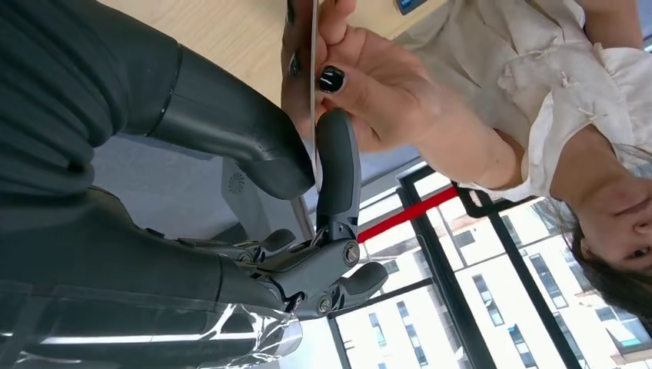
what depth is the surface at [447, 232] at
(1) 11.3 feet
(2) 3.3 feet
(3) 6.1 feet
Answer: 1
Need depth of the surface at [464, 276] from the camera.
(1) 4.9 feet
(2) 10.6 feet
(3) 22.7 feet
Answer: 2
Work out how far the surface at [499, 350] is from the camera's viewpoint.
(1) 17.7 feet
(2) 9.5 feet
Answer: 2
